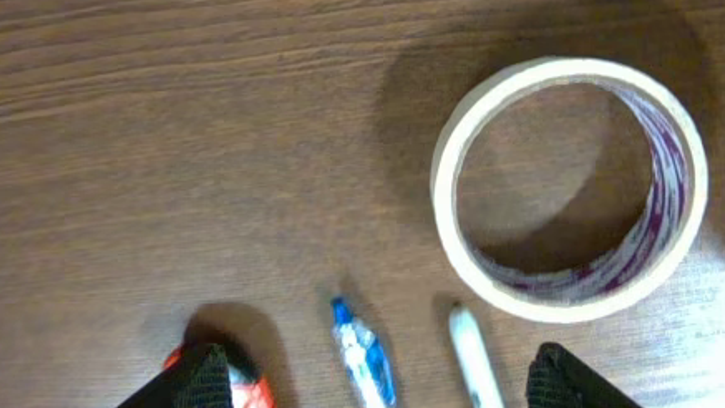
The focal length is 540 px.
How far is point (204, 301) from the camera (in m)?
0.215
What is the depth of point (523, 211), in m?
0.204
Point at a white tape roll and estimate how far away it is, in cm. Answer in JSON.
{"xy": [576, 294], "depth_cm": 19.4}
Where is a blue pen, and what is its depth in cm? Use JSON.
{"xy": [367, 362], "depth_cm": 21.5}
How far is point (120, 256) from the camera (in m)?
0.211
